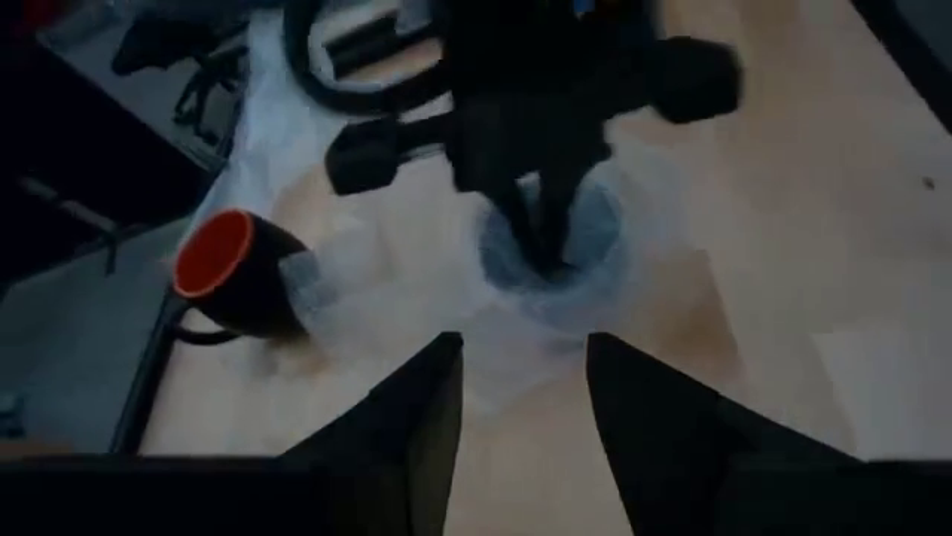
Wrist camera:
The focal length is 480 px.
Operator: Which side would I find the mug @ (231, 276) on relative to my fingers, left or right?
Robot: left
Operator: distance camera the mug @ (231, 276)
Report lengths in metres. Digits only.
Robot: 0.387
